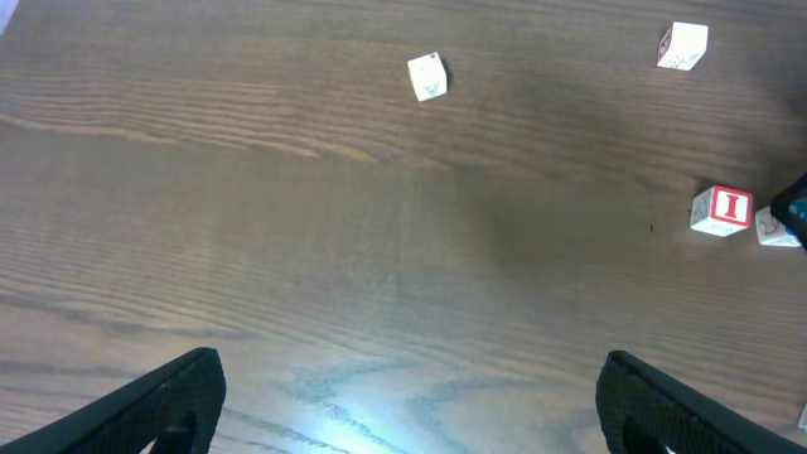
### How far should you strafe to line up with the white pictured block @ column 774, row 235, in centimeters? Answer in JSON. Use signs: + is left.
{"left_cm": -31}

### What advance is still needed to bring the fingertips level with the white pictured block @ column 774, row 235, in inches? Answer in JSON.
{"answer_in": 9}

